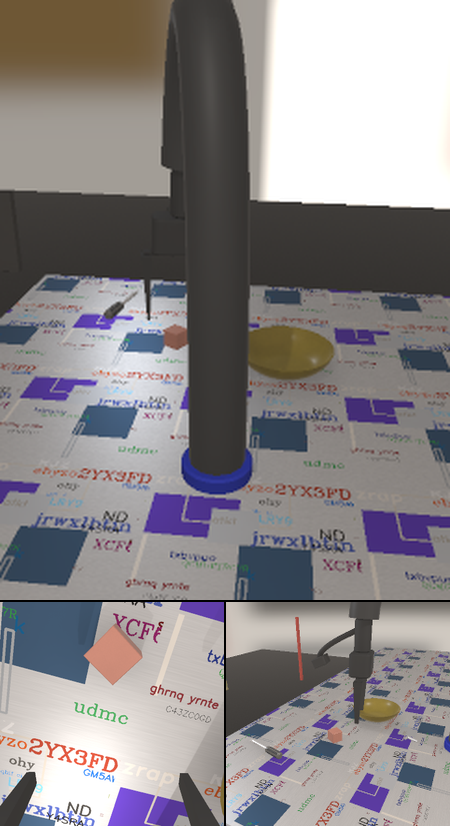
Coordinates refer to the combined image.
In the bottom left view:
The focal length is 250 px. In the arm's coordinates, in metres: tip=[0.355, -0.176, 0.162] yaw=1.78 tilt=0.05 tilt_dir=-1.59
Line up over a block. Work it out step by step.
Block: pixel (114, 654)
Spot straight below the gripper: (115, 723)
Gap right in the image ~ 0.000 m
Gap up in the image ~ 0.071 m
Image right, in the arm's axes = (cos(yaw), sin(yaw)) = (cos(1.78), sin(1.78)) = (-0.208, 0.978)
Image up, in the arm's axes = (-sin(yaw), cos(yaw)) = (-0.978, -0.208)
Move = gap right * image right + gap up * image up = 0.000 * (-0.208, 0.978) + 0.071 * (-0.978, -0.208) = (-0.069, -0.015) m
New position = tip + move = (0.355, -0.176) + (-0.069, -0.015) = (0.286, -0.191) m
Length of the move = sqrt((-0.069)**2 + (-0.015)**2) = 0.071 m
Lined up before the move (within 0.02 m)? 0.071 >= 0.02, so no
